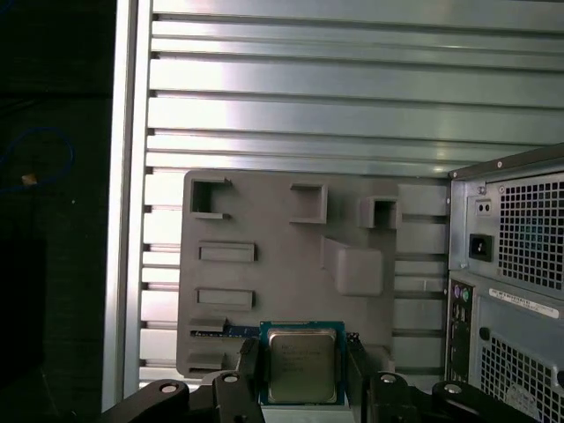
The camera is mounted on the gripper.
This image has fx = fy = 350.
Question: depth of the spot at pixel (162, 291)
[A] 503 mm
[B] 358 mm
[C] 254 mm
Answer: B

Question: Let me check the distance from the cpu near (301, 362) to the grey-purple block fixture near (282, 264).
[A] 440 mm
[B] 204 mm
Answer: B

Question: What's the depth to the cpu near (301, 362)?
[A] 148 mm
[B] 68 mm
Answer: A

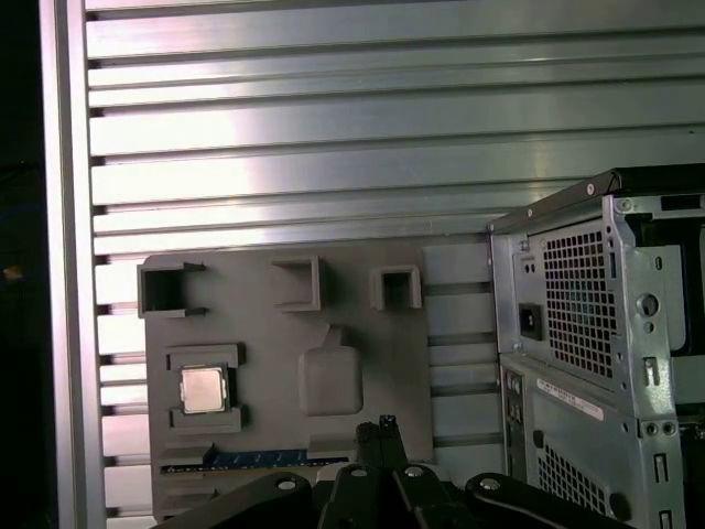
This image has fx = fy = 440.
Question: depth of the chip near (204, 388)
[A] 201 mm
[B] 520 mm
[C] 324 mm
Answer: C

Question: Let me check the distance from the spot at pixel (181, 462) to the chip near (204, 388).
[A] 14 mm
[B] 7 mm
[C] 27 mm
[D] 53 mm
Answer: D

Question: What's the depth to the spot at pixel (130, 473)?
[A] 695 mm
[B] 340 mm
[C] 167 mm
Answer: B

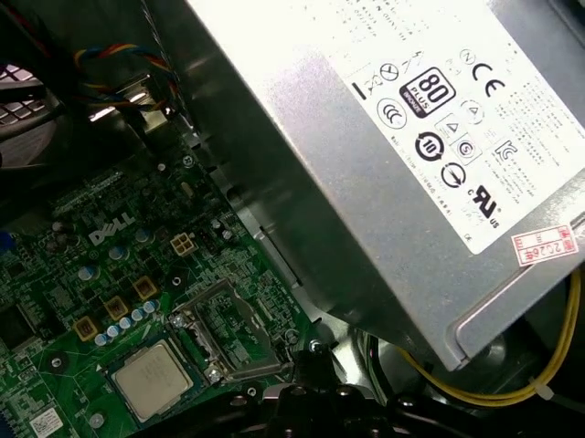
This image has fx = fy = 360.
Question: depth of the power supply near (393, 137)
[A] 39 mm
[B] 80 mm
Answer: B

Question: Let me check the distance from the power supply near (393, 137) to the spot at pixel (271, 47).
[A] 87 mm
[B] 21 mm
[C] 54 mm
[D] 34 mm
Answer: D

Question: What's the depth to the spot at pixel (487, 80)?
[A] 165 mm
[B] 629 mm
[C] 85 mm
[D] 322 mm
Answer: C

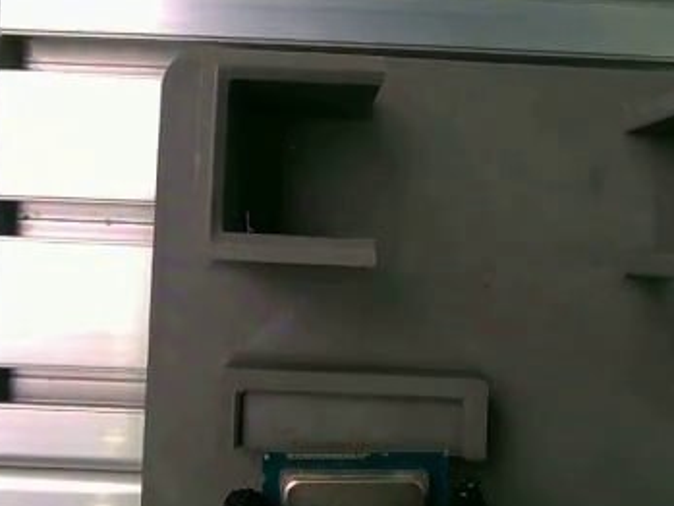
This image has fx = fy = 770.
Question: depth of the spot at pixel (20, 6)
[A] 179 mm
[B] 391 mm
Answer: A

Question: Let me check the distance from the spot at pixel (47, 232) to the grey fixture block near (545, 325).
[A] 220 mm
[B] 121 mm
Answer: B

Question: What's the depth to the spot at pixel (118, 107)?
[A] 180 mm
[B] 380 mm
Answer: A

